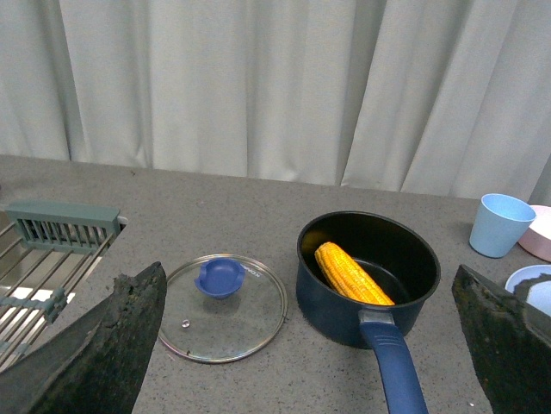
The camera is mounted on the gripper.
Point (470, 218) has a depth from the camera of 0.65 meters.
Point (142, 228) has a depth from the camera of 0.57 meters.
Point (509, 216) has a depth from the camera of 0.55 meters.
